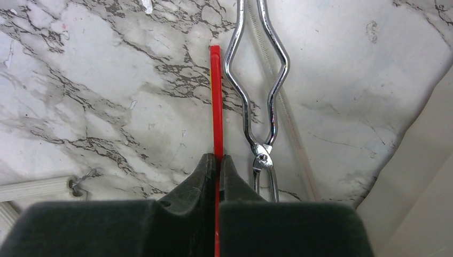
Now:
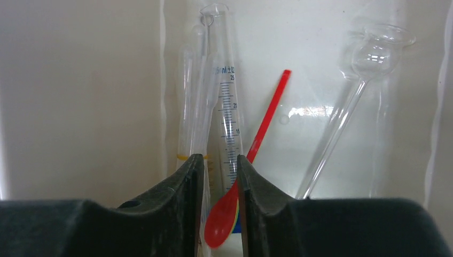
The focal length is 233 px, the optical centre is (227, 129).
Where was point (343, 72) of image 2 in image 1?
out of view
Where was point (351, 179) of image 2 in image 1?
out of view
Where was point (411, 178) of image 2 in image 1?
out of view
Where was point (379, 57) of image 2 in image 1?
out of view
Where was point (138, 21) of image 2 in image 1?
out of view
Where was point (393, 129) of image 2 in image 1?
out of view
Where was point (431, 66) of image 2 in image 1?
out of view
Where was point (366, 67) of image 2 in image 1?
out of view
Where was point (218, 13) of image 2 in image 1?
out of view
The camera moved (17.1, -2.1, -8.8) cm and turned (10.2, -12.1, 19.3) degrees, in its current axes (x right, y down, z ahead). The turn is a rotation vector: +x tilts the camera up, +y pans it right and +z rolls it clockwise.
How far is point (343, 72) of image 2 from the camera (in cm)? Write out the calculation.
Same point in image 1: out of view, so can't triangulate
Depth by eye ≈ 18.5 cm
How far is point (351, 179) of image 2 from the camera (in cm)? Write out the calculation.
Same point in image 1: out of view, so can't triangulate
Depth by eye ≈ 19.4 cm
